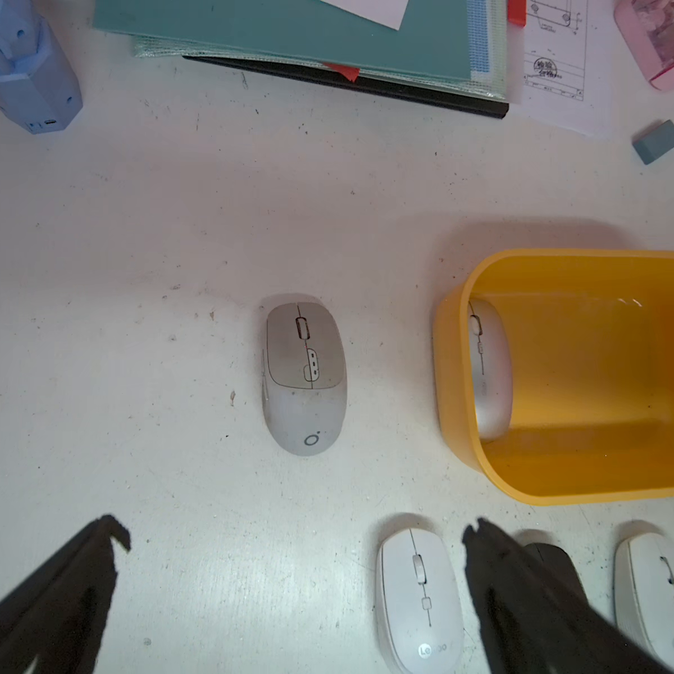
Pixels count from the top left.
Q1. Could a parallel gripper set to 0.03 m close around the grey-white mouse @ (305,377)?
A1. No

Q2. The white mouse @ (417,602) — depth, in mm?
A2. Estimated at 279 mm.

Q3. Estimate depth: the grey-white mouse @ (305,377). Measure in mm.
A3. Roughly 266 mm from the viewpoint.

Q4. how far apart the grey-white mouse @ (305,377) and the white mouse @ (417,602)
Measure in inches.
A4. I get 7.0 in.

